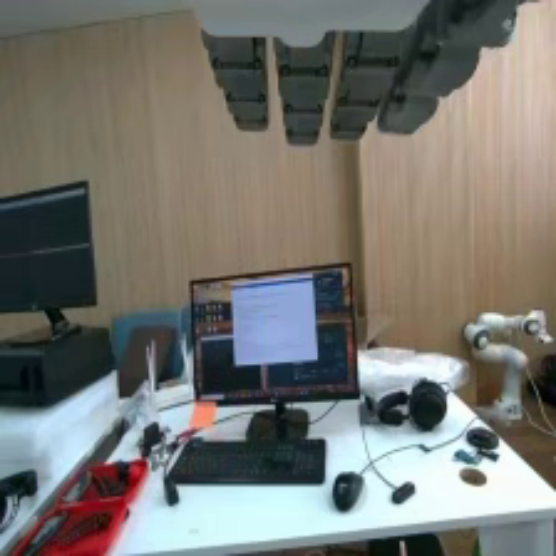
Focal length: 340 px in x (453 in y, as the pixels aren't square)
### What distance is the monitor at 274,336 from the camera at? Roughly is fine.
Estimated at 4 ft.

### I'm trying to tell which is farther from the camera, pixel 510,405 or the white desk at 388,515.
Pixel 510,405 is the more distant one.

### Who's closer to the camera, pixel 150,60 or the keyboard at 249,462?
It looks like the keyboard at 249,462 is nearer.

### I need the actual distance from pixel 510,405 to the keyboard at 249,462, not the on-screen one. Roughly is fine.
My estimate is 8 ft.

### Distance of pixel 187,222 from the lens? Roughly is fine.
That's 9 ft.

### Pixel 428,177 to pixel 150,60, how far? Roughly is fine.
approx 7 ft

